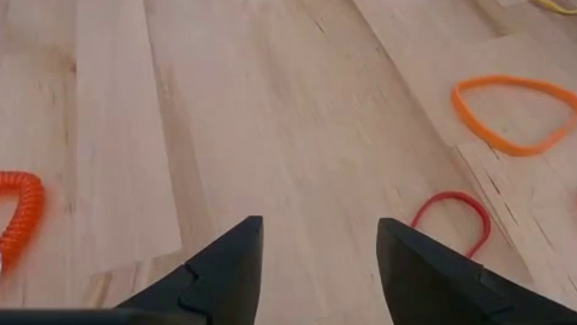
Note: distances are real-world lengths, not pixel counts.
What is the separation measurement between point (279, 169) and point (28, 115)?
14.8cm

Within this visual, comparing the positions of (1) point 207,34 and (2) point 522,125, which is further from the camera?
(1) point 207,34

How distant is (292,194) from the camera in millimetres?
189

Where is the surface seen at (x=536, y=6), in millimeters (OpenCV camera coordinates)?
(166, -104, 262)

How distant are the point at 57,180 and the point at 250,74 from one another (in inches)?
4.61

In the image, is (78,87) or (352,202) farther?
(78,87)

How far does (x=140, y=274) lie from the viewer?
0.17 meters

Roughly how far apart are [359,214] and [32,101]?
19.6cm

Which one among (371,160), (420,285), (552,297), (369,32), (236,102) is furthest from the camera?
(369,32)

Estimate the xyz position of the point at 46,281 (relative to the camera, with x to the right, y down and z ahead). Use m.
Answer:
(-0.104, 0.051, 0.169)

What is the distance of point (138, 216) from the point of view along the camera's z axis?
7.29 inches

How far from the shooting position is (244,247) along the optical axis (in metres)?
0.08

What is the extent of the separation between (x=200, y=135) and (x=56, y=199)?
0.08 meters

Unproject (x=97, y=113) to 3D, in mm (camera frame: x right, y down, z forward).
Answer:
(-107, -27, 221)

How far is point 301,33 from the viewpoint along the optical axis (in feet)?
0.83

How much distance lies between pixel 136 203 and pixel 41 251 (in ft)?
0.15

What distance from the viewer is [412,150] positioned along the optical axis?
200 millimetres

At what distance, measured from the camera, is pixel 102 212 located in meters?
0.19

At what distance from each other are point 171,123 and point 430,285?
0.564ft

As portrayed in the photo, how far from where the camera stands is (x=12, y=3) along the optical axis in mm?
281

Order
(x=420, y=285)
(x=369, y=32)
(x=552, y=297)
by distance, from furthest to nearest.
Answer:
1. (x=369, y=32)
2. (x=552, y=297)
3. (x=420, y=285)

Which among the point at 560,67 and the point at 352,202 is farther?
the point at 560,67

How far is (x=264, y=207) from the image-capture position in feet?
0.61
